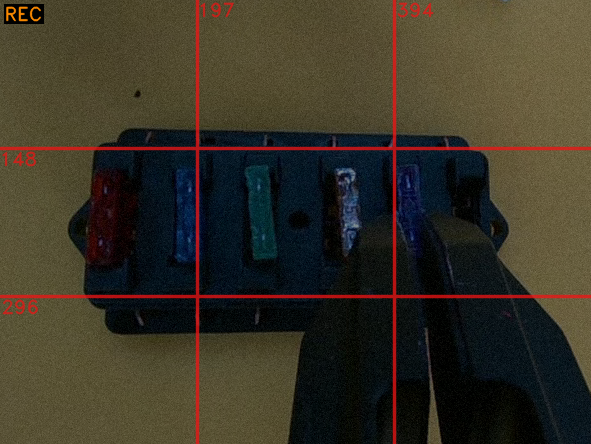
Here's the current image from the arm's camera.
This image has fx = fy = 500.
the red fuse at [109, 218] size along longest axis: 2 cm
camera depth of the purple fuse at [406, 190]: 11 cm
